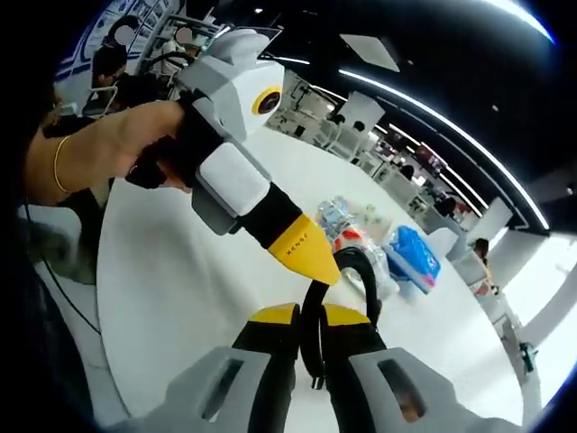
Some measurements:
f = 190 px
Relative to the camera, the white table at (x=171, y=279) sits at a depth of 12.7 cm.
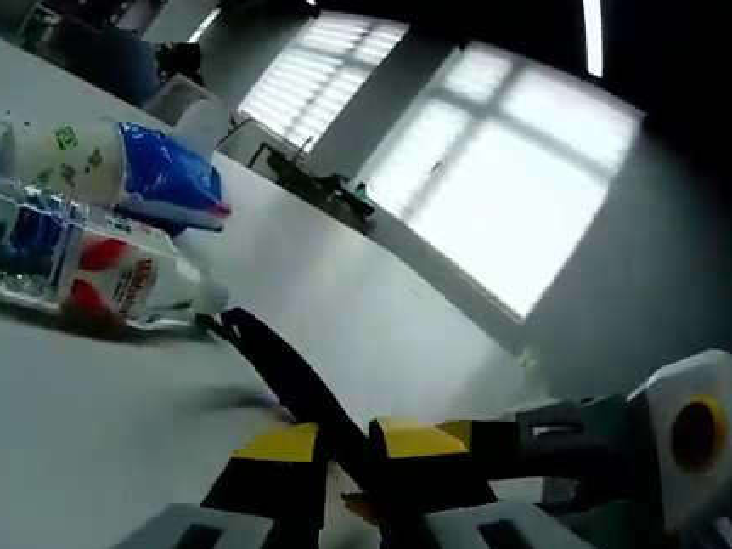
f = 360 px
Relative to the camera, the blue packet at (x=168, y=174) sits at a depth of 25.2 cm.
